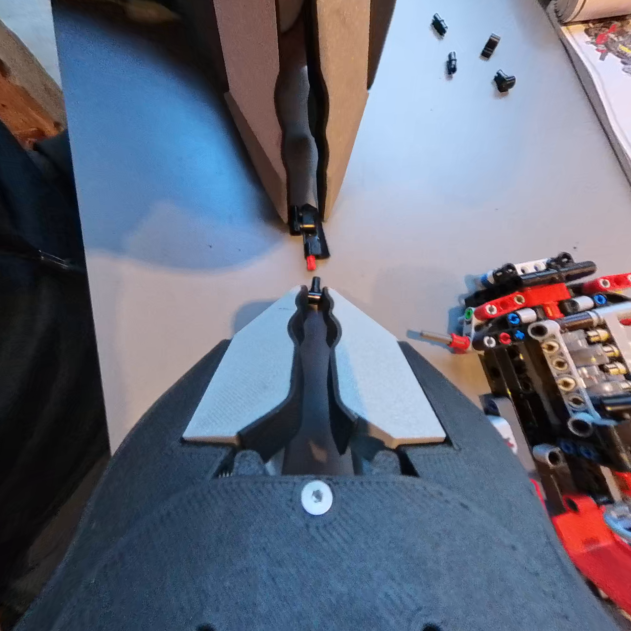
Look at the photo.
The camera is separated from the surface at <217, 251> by 16 cm.
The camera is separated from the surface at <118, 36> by 19 cm.
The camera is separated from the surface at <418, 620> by 4 cm.
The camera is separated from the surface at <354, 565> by 4 cm.
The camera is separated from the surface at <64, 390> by 17 cm.
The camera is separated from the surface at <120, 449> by 6 cm.
